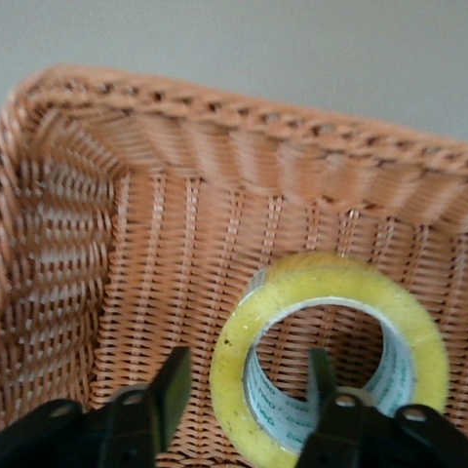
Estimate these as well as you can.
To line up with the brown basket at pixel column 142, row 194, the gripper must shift left.
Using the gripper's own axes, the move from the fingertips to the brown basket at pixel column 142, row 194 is 2.6 in left, 3.3 in up and 2.7 in forward.
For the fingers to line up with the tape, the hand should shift 0.3 in right.
